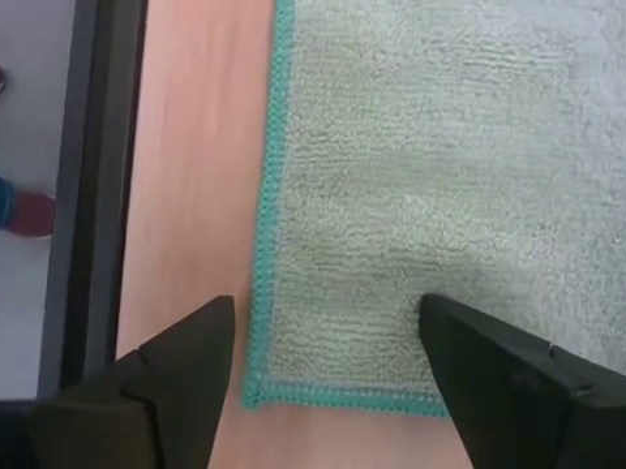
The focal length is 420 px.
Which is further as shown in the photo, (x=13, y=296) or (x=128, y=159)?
(x=13, y=296)

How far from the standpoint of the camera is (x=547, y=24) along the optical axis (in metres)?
0.111

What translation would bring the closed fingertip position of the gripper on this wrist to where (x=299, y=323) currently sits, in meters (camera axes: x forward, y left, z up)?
(-0.004, 0.007, -0.003)

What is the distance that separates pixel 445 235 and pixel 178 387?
0.237 ft

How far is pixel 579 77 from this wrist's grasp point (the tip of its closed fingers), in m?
0.086

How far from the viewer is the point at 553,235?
0.107 meters

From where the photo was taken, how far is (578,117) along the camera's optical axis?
0.358 ft

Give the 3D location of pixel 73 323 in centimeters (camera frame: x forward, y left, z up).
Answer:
(10.4, 6.1, -2.3)

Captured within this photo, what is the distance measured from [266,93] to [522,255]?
0.249 ft

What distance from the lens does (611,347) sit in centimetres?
10.5

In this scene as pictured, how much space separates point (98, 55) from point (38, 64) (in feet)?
3.295

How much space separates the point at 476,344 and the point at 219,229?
0.064 meters

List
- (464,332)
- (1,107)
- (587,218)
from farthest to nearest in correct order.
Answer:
1. (1,107)
2. (587,218)
3. (464,332)

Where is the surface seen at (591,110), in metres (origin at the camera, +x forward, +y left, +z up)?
(0.109, -0.069, 0.031)

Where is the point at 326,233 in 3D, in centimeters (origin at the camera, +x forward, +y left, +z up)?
(10.7, -0.3, 0.0)

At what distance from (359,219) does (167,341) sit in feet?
0.180

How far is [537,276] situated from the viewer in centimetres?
10.6

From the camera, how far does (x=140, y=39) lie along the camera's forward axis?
0.111 m

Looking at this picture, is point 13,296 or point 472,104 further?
point 13,296

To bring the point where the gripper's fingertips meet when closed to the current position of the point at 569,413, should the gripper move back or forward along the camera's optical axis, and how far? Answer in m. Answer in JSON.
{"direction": "back", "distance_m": 0.049}

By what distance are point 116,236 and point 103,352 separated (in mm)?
30

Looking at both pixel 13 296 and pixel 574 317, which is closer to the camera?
pixel 574 317

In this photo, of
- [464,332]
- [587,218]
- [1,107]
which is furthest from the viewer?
[1,107]

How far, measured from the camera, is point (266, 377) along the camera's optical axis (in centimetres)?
10.4

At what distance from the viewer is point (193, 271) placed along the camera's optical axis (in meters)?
0.106

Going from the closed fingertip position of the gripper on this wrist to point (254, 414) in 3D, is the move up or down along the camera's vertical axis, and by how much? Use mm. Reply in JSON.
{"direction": "down", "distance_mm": 26}

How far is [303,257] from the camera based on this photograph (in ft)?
0.349
